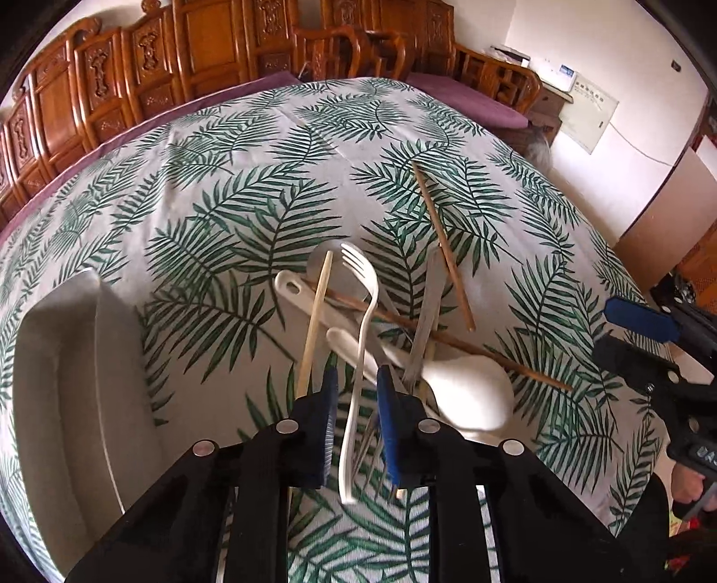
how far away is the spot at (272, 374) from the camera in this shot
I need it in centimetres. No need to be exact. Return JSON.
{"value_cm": 15}
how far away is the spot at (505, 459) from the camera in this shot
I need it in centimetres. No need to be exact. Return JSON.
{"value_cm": 6}
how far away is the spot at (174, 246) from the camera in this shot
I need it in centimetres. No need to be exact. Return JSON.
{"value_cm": 19}
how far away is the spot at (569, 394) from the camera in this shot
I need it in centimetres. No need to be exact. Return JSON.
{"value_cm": 16}
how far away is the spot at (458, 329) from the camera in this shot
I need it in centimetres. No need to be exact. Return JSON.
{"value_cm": 18}
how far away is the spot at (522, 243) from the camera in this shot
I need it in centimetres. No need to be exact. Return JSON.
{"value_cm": 23}
